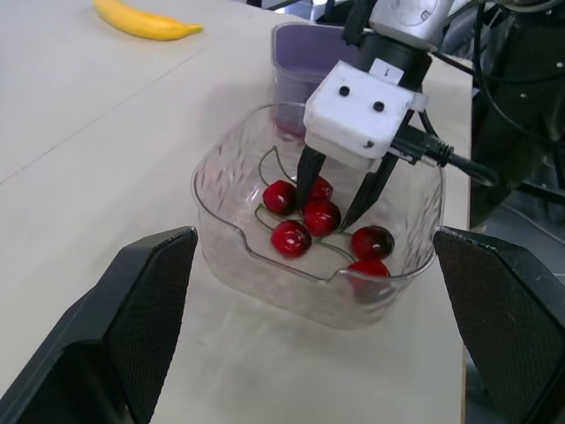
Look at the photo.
closest to cam between point <94, 131> and point <461, 125>? Tell me briefly. Point <94, 131> is nearer.
From the camera, how far is point <325, 144>, in cm? Tell me briefly. Point <325, 144> sits about 17.6 cm away.
Checking: how far is point <149, 227> from my camera right now, in cm? Tell me briefly. Its depth is about 27.8 cm.
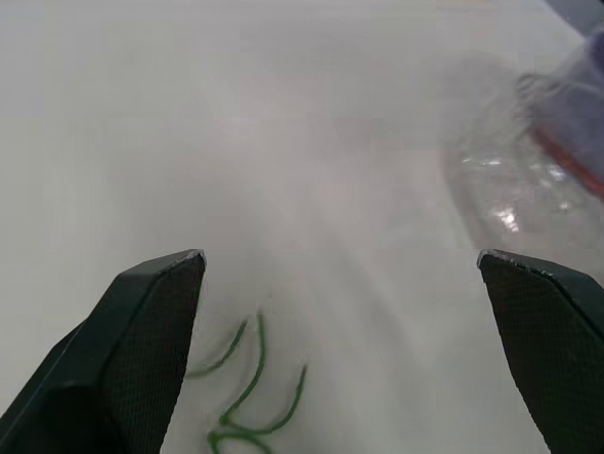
closest to cam between point <96, 308> and point <305, 282>? Tell me briefly. Point <96, 308> is nearer.
From the camera, how far is point <263, 192>, in cm? Tell me briefly. Point <263, 192> sits about 22.1 cm away.
Checking: how far is point <287, 360> from my camera right now, in cm? Tell me briefly. Its depth is about 17.7 cm.
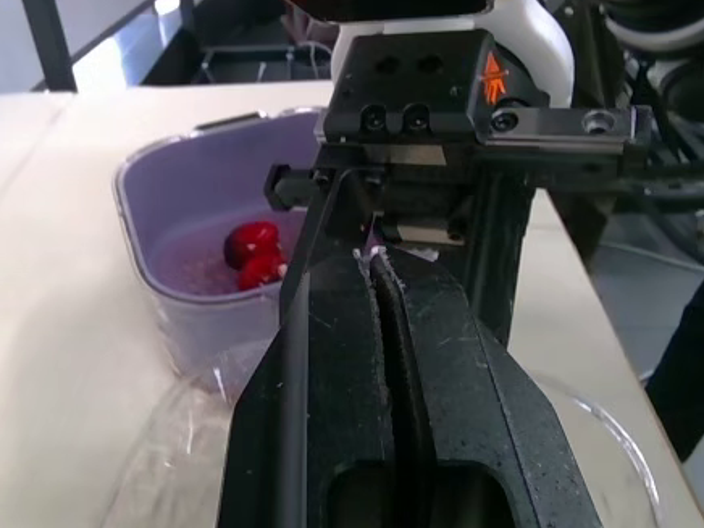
closest to cam between point <460, 12> and point <431, 341>? Tell me briefly. Point <431, 341> is nearer.
From the camera, how far is point <398, 165>, in cm? Tell me briefly. Point <398, 165> sits about 14.4 cm away.
Checking: how far is point <509, 410> from my camera right now, in cm? Tell me briefly. Its depth is about 6.5 cm.
